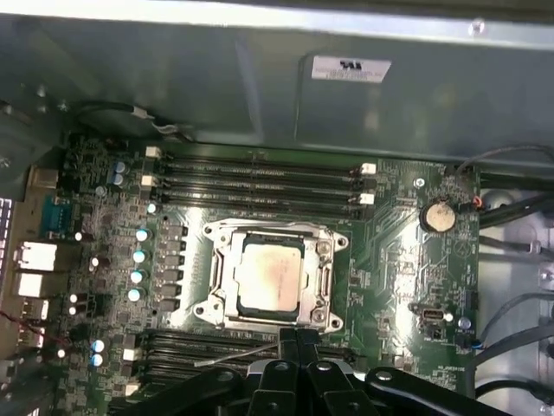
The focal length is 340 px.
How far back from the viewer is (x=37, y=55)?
0.14 meters

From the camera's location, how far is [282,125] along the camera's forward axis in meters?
0.21

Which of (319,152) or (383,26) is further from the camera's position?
(319,152)

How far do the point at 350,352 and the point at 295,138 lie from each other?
0.492ft

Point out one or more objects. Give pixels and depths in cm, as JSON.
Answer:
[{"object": "cpu", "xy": [270, 274], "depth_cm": 23.5}, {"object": "green motherboard", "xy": [398, 261], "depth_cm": 24.2}]

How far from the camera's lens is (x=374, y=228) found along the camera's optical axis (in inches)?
9.64

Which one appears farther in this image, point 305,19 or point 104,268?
point 104,268

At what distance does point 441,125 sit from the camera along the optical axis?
19.0 cm

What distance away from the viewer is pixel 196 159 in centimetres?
25.2

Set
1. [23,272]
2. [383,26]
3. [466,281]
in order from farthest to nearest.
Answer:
[466,281]
[23,272]
[383,26]

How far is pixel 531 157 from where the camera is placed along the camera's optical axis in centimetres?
22.5

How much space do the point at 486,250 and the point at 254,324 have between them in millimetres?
181

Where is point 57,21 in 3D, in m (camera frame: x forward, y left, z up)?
(0.107, 0.069, 0.061)

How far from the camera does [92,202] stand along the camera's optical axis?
25.2cm

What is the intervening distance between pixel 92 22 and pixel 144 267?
17.4 centimetres

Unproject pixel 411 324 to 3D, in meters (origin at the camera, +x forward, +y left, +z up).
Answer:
(0.237, -0.095, -0.077)

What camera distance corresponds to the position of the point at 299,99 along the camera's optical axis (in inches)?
6.83

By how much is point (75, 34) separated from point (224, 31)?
0.06 metres
